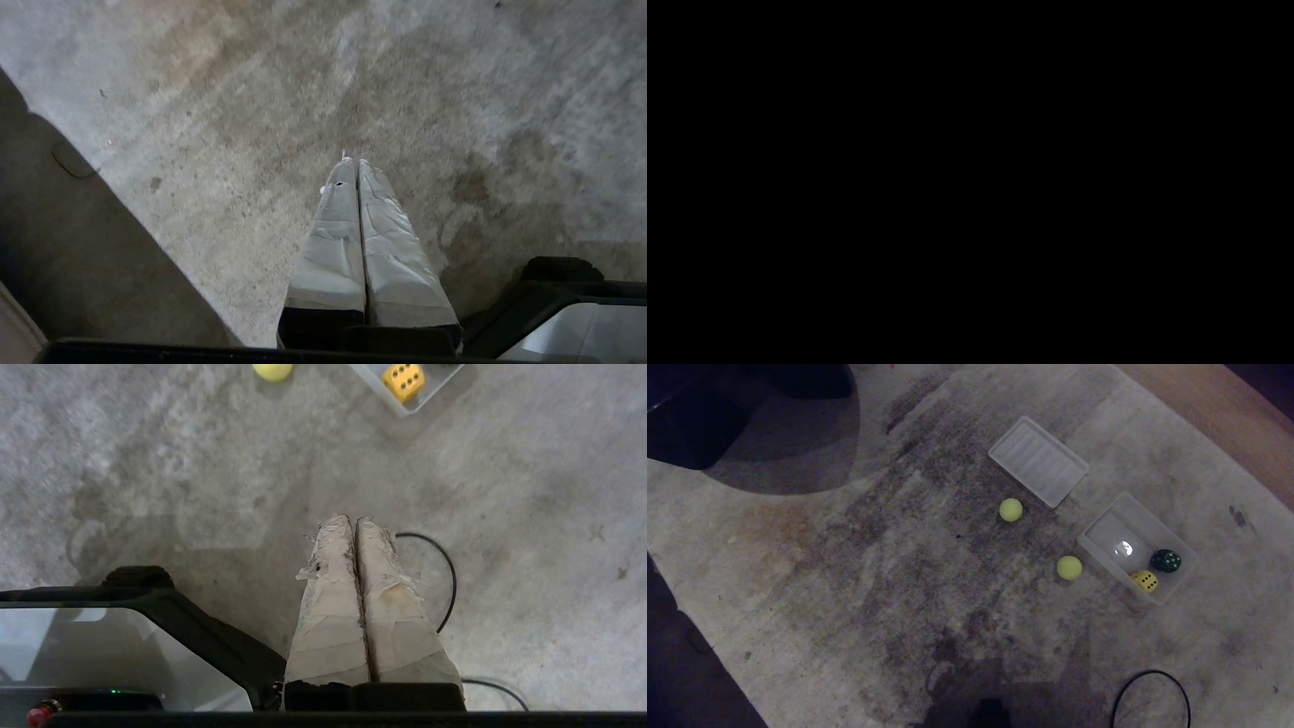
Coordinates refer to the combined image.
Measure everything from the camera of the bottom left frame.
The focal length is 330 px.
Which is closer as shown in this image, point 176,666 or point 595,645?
point 176,666

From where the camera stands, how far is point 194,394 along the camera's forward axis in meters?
0.543

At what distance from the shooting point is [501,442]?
536mm

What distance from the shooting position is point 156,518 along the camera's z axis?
22.55 inches

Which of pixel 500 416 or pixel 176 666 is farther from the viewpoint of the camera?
pixel 500 416

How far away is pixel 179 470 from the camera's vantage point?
56.0 cm

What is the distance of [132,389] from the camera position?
0.547m

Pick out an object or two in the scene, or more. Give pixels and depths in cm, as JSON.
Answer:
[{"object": "yellow die", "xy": [402, 381], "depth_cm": 47.8}]

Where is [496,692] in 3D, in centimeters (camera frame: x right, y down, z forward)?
(31.6, 27.2, 60.3)

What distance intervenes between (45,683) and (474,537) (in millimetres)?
614

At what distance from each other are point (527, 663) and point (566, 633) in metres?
0.086

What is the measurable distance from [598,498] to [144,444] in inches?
30.61

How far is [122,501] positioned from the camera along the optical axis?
1.875 feet

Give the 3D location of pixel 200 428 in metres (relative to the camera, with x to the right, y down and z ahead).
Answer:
(-0.214, -0.199, 0.549)

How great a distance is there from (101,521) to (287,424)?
375mm

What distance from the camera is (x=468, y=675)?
0.599 metres

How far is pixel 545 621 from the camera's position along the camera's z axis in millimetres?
578
